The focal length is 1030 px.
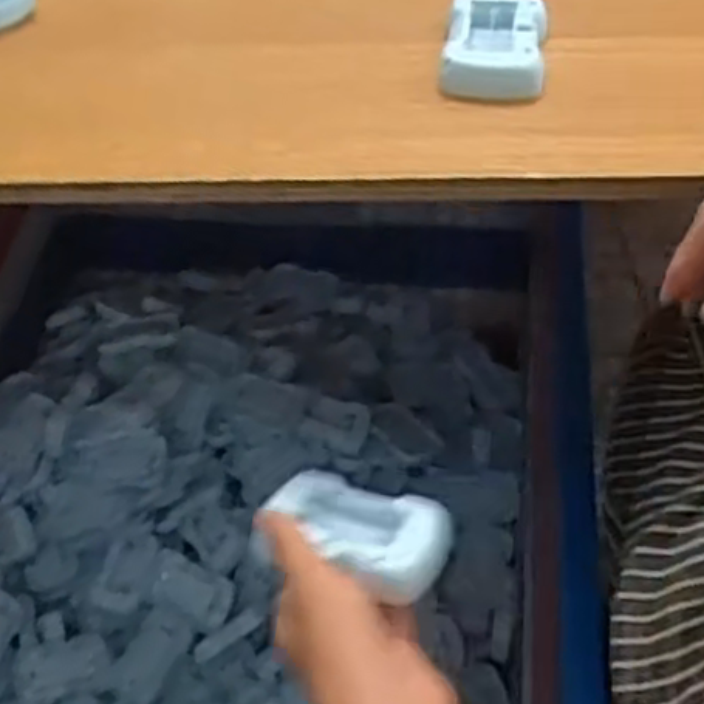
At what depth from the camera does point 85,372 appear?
1.022 m

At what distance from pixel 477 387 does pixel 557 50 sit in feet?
2.103

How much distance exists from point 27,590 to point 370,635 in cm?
70.3

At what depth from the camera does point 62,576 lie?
3.394 feet

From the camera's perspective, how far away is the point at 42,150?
0.494 m

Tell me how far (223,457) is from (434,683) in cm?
61.7

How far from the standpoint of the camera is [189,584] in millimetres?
1006

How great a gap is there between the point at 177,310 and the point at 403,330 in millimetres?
256

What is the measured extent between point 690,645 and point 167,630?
0.635 meters

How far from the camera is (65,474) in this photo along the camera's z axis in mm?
1000

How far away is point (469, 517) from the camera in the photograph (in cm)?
106.9

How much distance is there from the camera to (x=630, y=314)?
1.300m

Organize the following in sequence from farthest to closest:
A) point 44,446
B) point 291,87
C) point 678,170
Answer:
point 44,446 → point 291,87 → point 678,170

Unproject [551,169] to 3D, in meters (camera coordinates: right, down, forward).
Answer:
(0.092, -0.086, 0.483)

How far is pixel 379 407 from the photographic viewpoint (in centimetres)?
107.7

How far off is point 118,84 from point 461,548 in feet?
2.211

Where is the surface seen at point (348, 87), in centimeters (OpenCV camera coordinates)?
(-0.2, -13.9, 53.3)

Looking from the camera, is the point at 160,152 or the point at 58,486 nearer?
the point at 160,152

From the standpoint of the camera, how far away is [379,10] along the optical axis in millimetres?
586

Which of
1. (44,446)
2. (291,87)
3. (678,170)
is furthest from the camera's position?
(44,446)

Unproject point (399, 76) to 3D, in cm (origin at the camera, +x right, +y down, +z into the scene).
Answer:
(2.5, -14.5, 53.7)

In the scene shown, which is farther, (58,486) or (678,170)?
(58,486)
